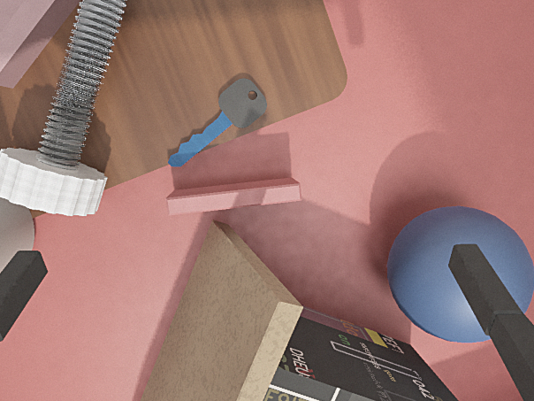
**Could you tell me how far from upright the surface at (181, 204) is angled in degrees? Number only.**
90

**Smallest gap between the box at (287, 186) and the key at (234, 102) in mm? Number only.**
10

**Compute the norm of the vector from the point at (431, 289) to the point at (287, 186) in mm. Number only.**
67

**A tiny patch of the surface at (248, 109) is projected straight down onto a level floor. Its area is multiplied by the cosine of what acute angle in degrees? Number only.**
0

